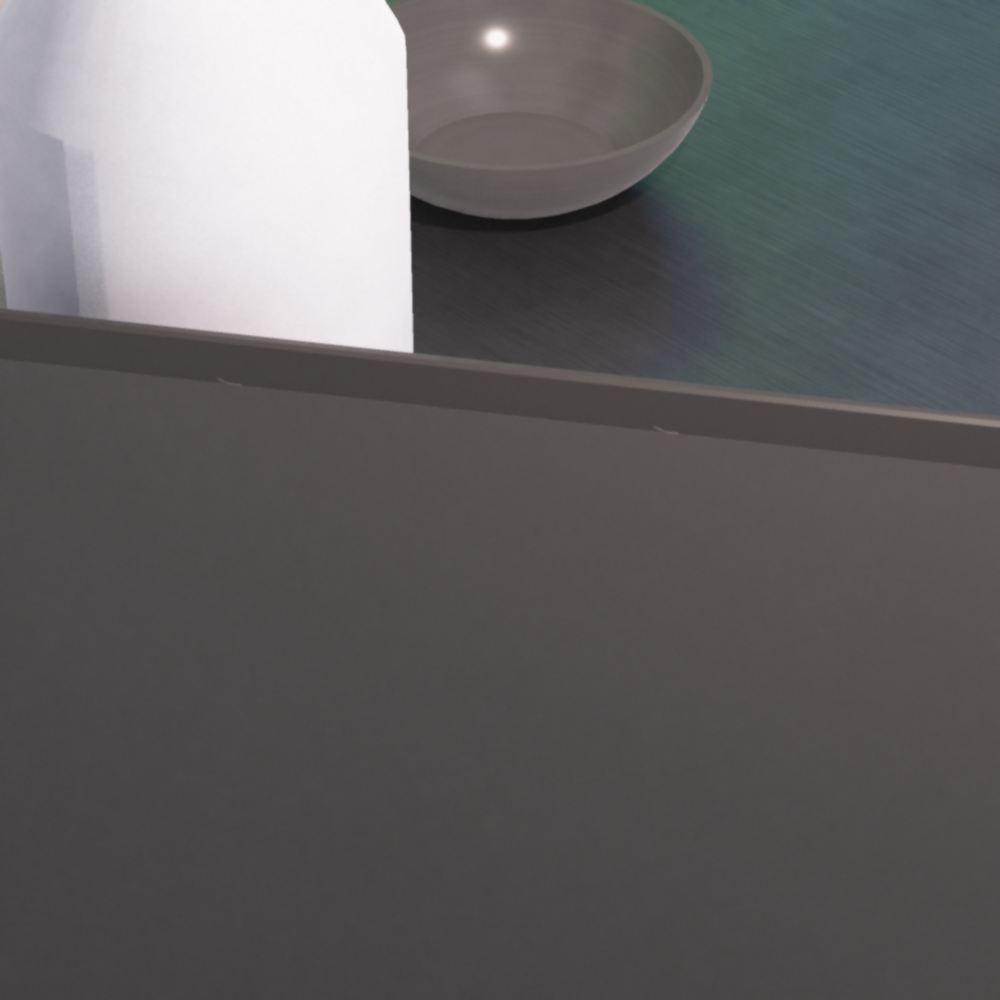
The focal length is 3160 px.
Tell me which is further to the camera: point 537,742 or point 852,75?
point 852,75

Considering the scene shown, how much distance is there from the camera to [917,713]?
23.85 inches

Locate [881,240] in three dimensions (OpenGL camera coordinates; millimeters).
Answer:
(126, 86, -1044)

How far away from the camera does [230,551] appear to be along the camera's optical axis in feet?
2.052

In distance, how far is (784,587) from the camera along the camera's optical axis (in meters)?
0.606

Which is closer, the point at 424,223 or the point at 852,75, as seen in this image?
the point at 424,223

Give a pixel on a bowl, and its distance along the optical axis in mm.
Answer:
(543,100), 1109 mm

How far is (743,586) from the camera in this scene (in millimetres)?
607

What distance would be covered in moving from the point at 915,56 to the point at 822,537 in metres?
0.579

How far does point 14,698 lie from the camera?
25.18 inches

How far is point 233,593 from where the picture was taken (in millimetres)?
627

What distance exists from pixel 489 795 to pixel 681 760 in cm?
3.9

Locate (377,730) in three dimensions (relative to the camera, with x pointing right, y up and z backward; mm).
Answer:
(-24, -46, -626)

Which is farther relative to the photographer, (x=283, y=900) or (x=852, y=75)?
(x=852, y=75)

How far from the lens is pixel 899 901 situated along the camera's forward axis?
24.14 inches

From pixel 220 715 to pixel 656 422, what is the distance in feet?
0.351

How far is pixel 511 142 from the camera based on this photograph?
3.578 ft

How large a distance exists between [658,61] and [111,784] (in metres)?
0.515
